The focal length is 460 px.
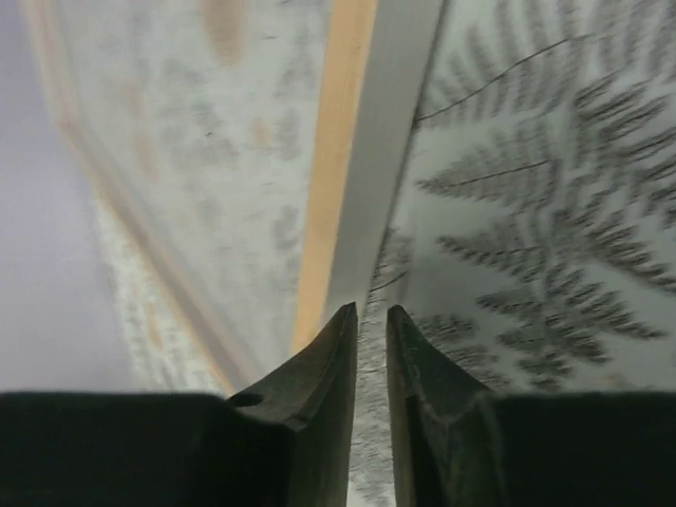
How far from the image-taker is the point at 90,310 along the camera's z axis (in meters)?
0.70

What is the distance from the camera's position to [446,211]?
0.13 m

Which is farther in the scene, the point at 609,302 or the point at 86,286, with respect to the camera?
the point at 86,286

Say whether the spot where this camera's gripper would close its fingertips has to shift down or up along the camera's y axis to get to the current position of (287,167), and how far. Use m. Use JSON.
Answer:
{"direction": "up", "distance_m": 0.055}

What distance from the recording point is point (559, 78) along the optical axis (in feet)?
0.30

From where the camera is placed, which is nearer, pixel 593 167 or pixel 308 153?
pixel 593 167

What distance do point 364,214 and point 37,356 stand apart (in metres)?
0.72

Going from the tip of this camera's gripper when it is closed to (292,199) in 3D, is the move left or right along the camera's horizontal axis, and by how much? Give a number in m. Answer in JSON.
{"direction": "left", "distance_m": 0.030}

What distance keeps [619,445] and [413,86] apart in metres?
0.11

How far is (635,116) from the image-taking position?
8.2 centimetres

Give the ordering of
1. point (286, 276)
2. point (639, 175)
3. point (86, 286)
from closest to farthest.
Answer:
point (639, 175)
point (286, 276)
point (86, 286)

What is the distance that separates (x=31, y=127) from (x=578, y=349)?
0.58 metres

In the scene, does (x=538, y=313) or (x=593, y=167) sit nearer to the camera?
(x=593, y=167)

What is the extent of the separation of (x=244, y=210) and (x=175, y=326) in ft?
0.79

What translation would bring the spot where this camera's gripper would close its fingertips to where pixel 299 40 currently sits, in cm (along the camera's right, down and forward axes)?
(-2.4, -9.2, 0.8)

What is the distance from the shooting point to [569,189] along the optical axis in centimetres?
9.6

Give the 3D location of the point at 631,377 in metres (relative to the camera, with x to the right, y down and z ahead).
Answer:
(0.066, 0.028, 0.097)

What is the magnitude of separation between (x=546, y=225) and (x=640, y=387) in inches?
1.64

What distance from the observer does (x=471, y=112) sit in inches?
4.36

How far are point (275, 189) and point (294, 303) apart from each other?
56 mm

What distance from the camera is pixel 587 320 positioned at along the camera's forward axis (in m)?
0.10

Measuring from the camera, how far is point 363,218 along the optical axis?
14.0 centimetres

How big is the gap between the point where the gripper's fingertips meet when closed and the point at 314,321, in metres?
0.03

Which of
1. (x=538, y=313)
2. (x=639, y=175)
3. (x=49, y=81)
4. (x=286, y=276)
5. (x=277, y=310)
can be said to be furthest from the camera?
(x=49, y=81)

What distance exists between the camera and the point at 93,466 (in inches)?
1.24

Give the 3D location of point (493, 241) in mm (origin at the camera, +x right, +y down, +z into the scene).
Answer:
(41, -3, 117)

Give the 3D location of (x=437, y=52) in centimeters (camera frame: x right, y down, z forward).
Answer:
(2.5, -5.1, 11.3)
